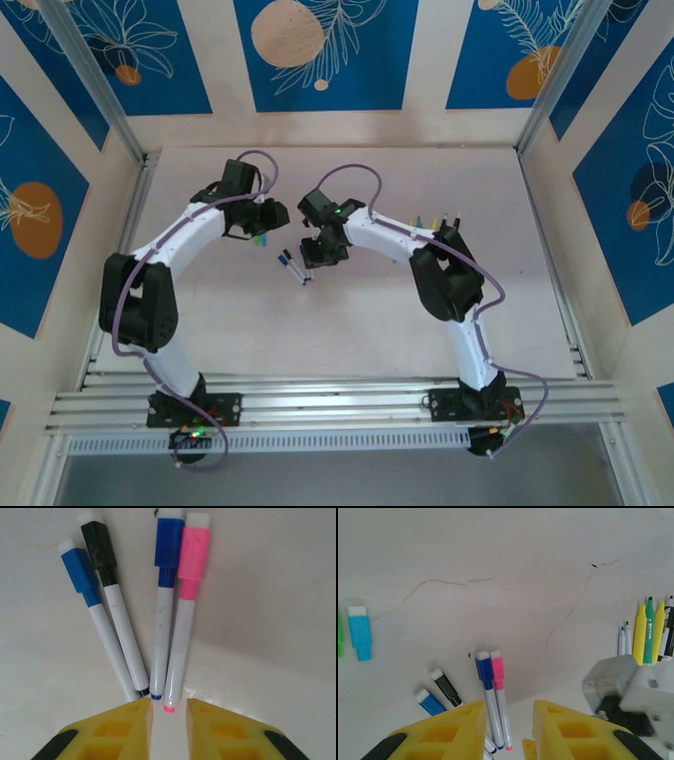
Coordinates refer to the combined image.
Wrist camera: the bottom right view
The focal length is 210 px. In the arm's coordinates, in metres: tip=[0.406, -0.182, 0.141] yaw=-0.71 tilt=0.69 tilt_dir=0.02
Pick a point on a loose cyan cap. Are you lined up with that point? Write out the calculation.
Loose cyan cap: pixel (360, 634)
Going straight down, the gripper lands at: (444, 669)
Offset right in the image ≈ -0.065 m
Offset up in the image ≈ 0.035 m
Image right, in the arm's axes = (cos(yaw), sin(yaw)) = (cos(-0.71), sin(-0.71)) = (0.758, -0.652)
Image up, in the arm's axes = (-sin(yaw), cos(yaw)) = (0.652, 0.758)
Move = offset right · image right + offset up · image up = -0.065 · (0.758, -0.652) + 0.035 · (0.652, 0.758) = (-0.026, 0.069) m
Target = tip + move = (0.406, -0.182) + (-0.026, 0.069) = (0.380, -0.113) m
Distance to move = √((-0.026)² + 0.069²) = 0.074 m
Lined up (within 0.02 m)? 0.074 ≥ 0.02, so no
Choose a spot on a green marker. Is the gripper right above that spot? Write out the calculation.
Green marker: pixel (648, 631)
Going straight down, the gripper lands at: (444, 669)
Offset right in the image ≈ 0.347 m
Offset up in the image ≈ 0.032 m
Image right, in the arm's axes = (cos(yaw), sin(yaw)) = (cos(-0.71), sin(-0.71)) = (0.758, -0.652)
Image up, in the arm's axes = (-sin(yaw), cos(yaw)) = (0.652, 0.758)
Move = offset right · image right + offset up · image up = 0.347 · (0.758, -0.652) + 0.032 · (0.652, 0.758) = (0.284, -0.202) m
Target = tip + move = (0.406, -0.182) + (0.284, -0.202) = (0.690, -0.384) m
Distance to move = √(0.284² + (-0.202)²) = 0.349 m
Lined up (within 0.02 m)? 0.349 ≥ 0.02, so no
